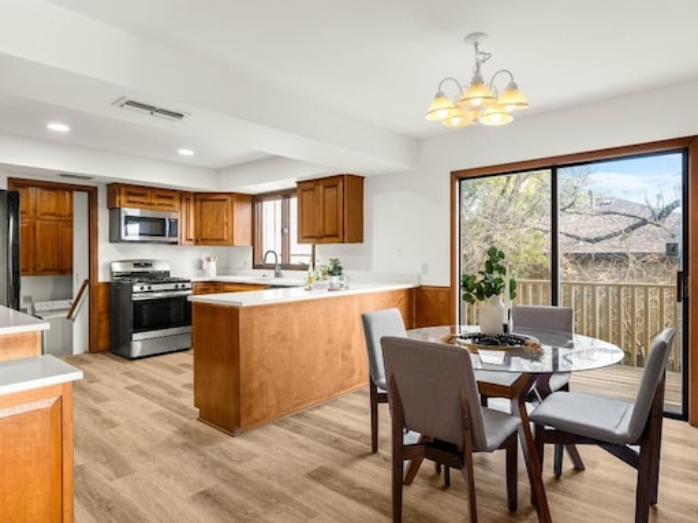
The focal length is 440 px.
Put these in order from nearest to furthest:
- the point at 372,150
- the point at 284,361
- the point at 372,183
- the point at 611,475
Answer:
the point at 611,475
the point at 284,361
the point at 372,150
the point at 372,183

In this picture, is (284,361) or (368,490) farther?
(284,361)

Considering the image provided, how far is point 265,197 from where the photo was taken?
628cm

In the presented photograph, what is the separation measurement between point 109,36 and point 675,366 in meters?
5.27

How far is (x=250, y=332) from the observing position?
3.03 m

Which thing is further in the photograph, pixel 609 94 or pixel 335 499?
pixel 609 94

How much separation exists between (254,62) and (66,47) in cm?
102

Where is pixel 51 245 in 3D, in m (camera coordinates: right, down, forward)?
(-3.75, -0.20, 5.47)

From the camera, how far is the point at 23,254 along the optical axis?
527cm

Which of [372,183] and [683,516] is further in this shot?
[372,183]

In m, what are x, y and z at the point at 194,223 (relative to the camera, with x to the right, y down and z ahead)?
(-2.15, -0.53, 6.09)

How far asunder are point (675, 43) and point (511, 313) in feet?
6.06

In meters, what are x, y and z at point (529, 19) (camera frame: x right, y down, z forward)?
(0.93, -1.25, 2.33)

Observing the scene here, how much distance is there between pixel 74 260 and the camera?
5.59 metres

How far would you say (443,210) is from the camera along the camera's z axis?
4.44 m

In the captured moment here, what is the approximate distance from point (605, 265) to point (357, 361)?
104 inches

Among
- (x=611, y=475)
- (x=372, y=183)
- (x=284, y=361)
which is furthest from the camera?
(x=372, y=183)

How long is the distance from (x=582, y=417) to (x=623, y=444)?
0.62 ft

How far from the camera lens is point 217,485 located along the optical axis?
2312 mm

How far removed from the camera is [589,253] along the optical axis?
443 centimetres

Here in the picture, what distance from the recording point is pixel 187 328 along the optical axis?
18.3ft

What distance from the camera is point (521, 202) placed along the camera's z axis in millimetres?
4667

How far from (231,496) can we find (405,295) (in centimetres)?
275
